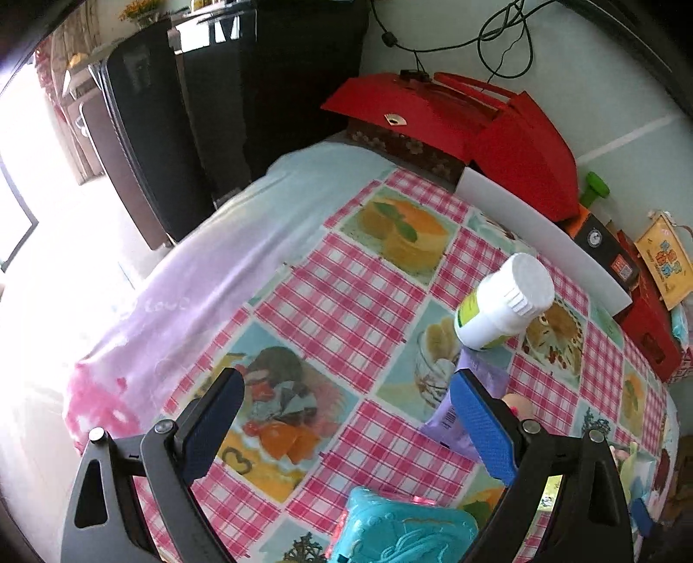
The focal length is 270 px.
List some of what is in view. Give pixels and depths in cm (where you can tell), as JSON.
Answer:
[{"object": "pink-checked cake-print tablecloth", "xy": [347, 312], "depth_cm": 24.6}, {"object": "white plastic bottle", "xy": [503, 303], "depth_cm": 17.9}, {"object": "teal embossed pouch", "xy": [403, 533]}]

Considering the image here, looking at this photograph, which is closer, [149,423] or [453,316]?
[149,423]

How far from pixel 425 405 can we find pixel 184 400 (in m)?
0.212

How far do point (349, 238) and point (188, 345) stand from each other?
19.9 centimetres

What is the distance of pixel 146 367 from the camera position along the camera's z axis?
0.194m

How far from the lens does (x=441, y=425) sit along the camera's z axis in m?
0.191

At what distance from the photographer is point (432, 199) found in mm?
341

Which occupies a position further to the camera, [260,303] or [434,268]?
[434,268]

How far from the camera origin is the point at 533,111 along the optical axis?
344mm

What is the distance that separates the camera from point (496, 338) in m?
0.203

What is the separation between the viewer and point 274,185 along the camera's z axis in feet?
1.061

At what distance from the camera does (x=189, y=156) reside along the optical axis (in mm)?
421

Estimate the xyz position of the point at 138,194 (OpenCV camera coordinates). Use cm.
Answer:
(-58.8, -29.4, 54.5)

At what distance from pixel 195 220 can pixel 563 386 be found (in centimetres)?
74.7

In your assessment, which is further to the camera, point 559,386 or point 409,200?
point 409,200

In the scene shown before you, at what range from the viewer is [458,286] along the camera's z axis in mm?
278

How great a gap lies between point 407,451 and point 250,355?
157 millimetres

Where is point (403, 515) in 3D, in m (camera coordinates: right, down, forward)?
(0.031, 0.115, 0.103)
